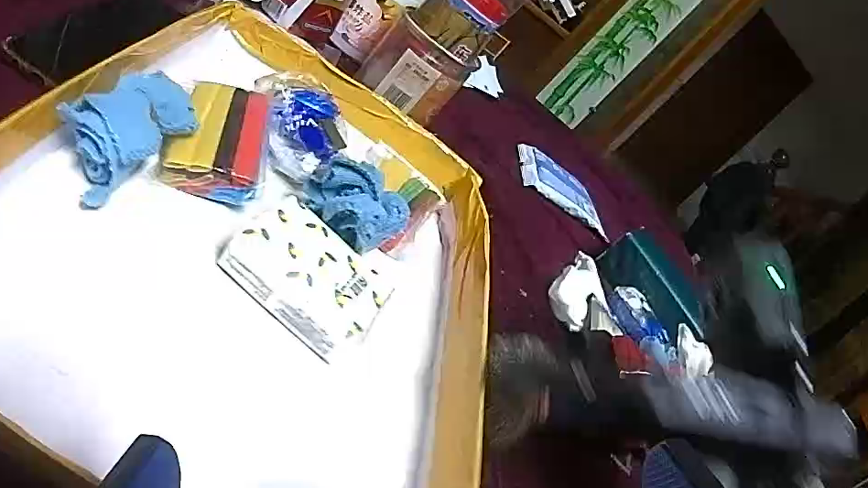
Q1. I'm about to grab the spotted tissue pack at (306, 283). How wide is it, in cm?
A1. Approximately 7.3 cm.

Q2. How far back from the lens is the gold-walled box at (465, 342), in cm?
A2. Approximately 29.5 cm.

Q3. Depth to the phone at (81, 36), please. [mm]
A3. Approximately 276 mm.

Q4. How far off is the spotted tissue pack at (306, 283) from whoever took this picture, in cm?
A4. Approximately 24.8 cm.

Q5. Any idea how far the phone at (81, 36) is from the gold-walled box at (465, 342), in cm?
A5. Approximately 29.2 cm.

